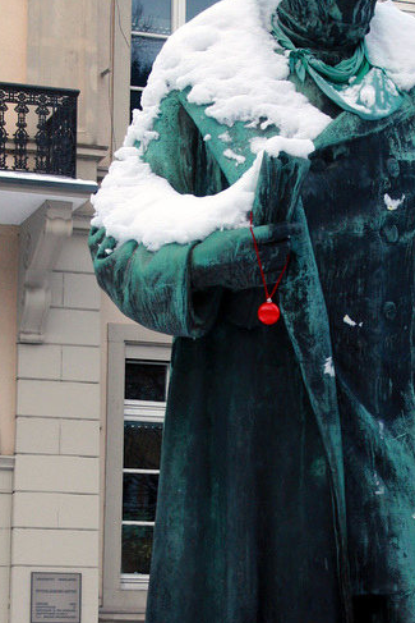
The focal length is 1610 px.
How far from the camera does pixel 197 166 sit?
3446mm

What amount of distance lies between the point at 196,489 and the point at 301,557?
31 cm

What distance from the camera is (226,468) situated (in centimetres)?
324

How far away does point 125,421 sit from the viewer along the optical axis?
538 inches

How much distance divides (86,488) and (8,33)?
3.70 metres

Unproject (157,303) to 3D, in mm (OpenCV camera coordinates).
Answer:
(-97, -15, 3177)

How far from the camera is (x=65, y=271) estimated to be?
515 inches

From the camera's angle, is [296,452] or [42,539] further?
[42,539]

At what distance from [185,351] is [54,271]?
9.68m

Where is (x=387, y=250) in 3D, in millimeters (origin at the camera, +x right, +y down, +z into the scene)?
(369, -126, 3308)

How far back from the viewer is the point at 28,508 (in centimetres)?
1271

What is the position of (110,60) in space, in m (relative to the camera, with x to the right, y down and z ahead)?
(-0.81, -2.10, 13.82)

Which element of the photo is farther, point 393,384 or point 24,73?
point 24,73

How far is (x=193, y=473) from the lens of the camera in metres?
3.32

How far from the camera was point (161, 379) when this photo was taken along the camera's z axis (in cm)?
1397

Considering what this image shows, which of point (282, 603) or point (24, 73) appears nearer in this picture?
point (282, 603)

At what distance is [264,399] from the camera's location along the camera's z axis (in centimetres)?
322

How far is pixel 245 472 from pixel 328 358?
28 centimetres

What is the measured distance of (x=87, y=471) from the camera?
1288 cm

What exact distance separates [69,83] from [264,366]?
10.3 meters

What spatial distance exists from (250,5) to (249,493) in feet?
3.49
